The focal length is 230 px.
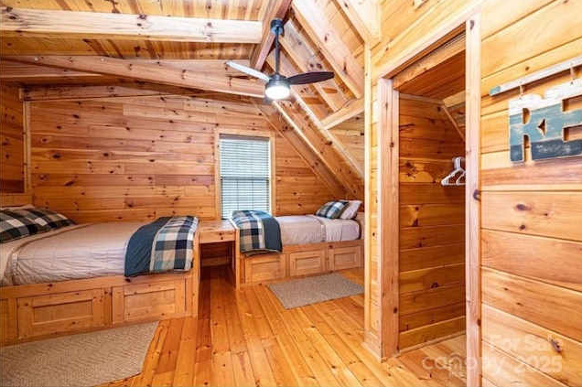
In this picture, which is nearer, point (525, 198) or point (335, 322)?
point (525, 198)

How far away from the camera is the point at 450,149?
1832 millimetres

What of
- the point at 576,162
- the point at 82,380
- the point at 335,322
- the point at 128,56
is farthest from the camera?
the point at 128,56

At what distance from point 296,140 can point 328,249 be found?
1889mm

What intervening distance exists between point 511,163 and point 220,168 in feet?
11.3

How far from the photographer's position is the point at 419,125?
1.71 metres

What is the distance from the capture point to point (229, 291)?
2723mm

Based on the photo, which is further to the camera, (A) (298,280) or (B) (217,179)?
(B) (217,179)

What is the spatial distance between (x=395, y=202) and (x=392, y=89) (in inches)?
31.1

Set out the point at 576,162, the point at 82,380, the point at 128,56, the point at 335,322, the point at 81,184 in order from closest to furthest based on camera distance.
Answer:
1. the point at 576,162
2. the point at 82,380
3. the point at 335,322
4. the point at 128,56
5. the point at 81,184

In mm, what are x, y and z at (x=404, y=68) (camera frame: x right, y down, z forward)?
(718, -789, 1437)

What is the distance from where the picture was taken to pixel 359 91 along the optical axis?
2.10 m

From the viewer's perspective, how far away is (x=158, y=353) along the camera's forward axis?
169 cm

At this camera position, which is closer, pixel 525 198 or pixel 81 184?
pixel 525 198

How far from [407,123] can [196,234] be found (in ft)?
7.19

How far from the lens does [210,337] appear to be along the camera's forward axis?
74.1 inches

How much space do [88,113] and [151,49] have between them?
148cm

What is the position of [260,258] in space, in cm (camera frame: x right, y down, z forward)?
(-39, 82, 287)

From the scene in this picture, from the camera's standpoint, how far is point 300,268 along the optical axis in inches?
120

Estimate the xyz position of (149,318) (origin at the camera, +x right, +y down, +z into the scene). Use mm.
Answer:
(-1288, 1143, 2082)

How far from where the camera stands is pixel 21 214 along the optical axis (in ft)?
7.52

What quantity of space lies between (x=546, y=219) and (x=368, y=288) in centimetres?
116

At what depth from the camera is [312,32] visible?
1.95 metres
